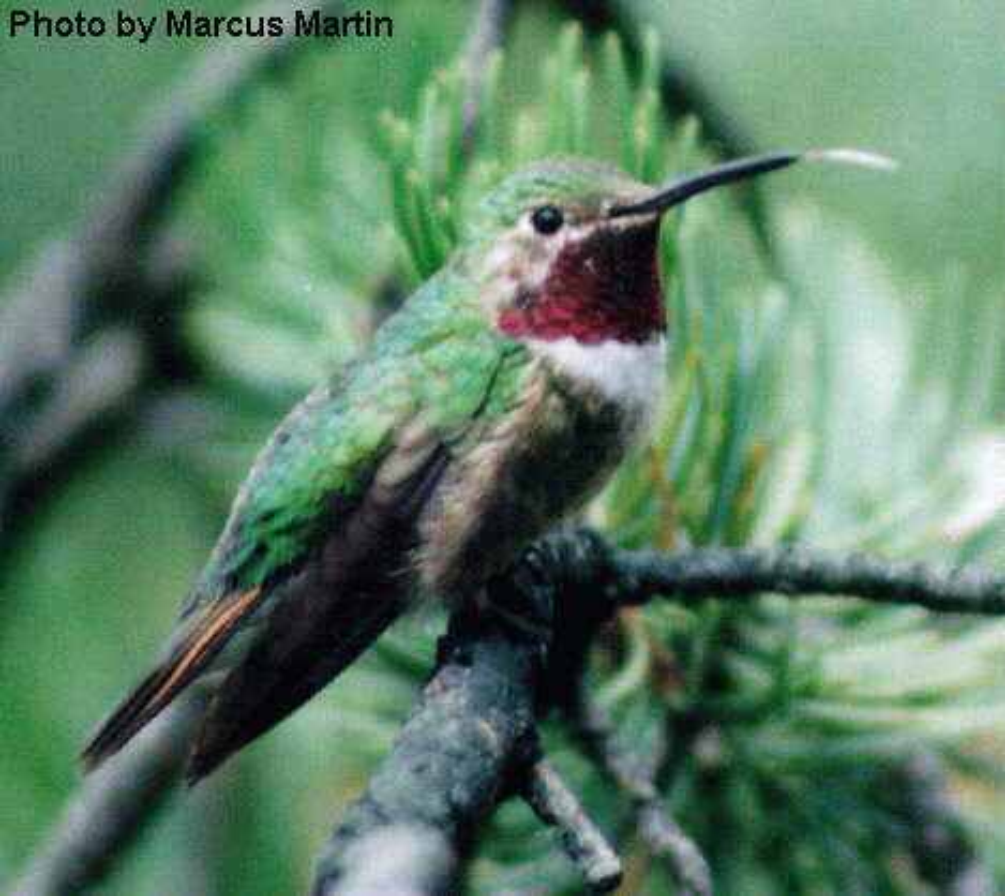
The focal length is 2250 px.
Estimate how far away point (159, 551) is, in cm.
29.3
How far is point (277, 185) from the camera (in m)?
0.254
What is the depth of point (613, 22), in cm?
24.8
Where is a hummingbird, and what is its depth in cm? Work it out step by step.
Location: (436, 451)
Edge pixels: (95, 766), (770, 155)
Size in the image = sqrt((770 - 95)^2 + (766 - 155)^2) = 910 px
Real size ≈ 8.5 cm
Distance from the camera = focal length * real size / size in the image = 2250 * 8.5 / 910 = 21.0 cm
